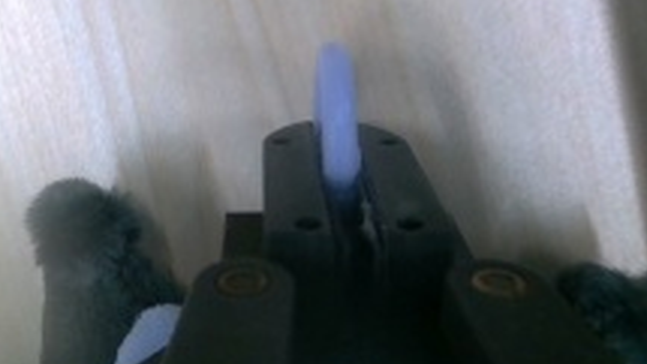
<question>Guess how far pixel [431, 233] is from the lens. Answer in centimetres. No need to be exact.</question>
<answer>Around 7 cm.</answer>
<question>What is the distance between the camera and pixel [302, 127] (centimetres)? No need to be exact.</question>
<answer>Around 11 cm.</answer>
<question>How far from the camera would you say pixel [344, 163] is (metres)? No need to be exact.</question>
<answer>Around 0.09 m.</answer>
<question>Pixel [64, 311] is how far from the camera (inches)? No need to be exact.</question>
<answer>Around 4 in.</answer>
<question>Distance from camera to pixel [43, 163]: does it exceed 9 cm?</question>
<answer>Yes.</answer>
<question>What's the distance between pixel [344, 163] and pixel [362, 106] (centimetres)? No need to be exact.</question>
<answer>Around 2 cm.</answer>
